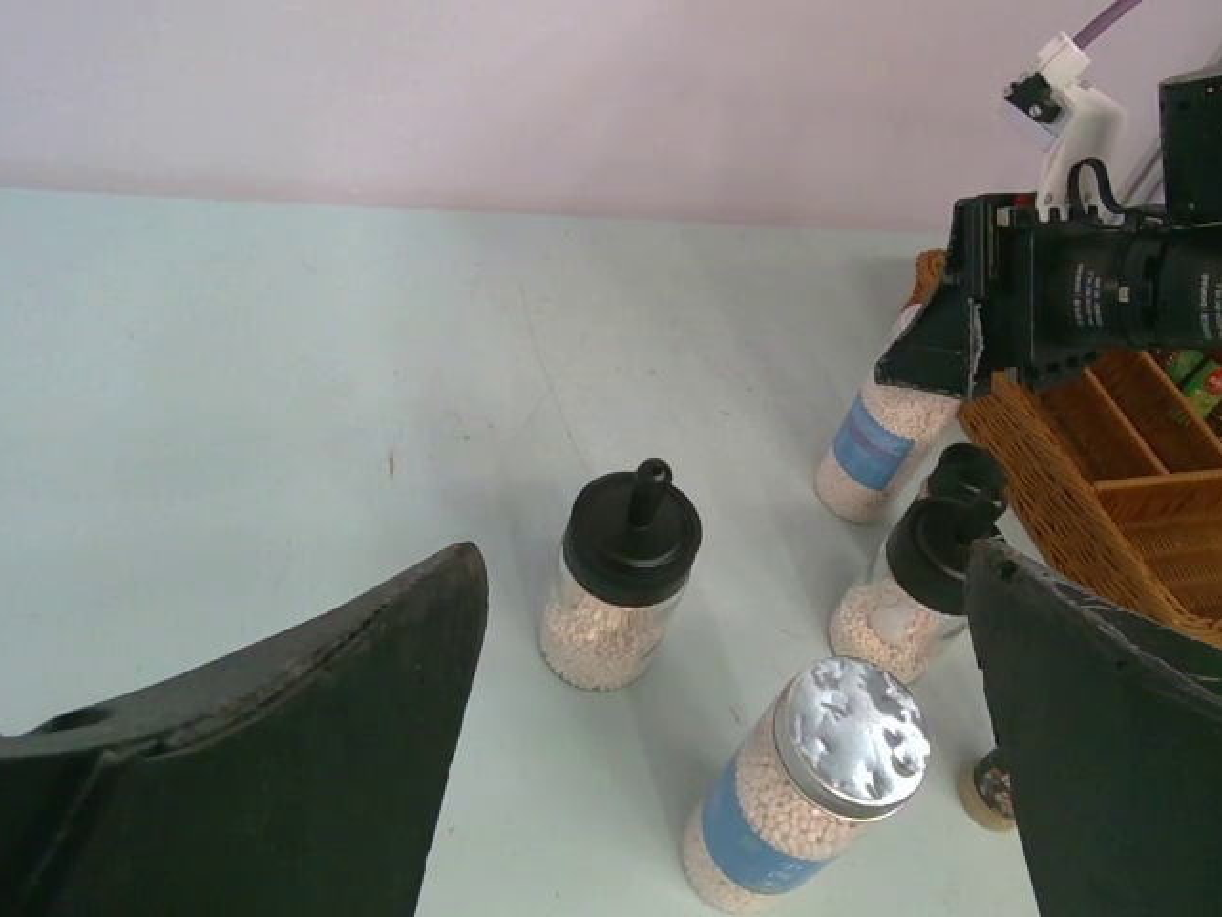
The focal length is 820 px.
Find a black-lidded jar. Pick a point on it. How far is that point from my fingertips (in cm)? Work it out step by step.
Where the fingertips would meet: pixel (725, 560), depth ≈ 14.9 cm
Black-lidded jar: pixel (631, 543), depth ≈ 36.4 cm
Ahead = object depth − fingertip depth = 36.4 − 14.9 = 21.5 cm
Right of the fingertips ≈ -4.4 cm
Down from the fingertips ≈ 1.8 cm
Straight-line distance = √(ahead² + right² + down²) = √(21.5² + (-4.4)² + 1.8²) = 22.0 cm
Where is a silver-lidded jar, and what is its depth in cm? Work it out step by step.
Pixel: (827, 765)
Edges: (748, 737), (852, 841)
Apparent size = √((852 − 748)² + (841 − 737)²) = 147 px
Actual size ≈ 5.3 cm
Distance = focal length × actual size / apparent size = 820 × 5.3 / 147 = 29.6 cm
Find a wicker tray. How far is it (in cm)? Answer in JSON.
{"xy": [1186, 511], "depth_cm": 65.4}
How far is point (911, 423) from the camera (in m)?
0.500
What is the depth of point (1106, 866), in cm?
9.4
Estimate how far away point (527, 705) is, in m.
0.418
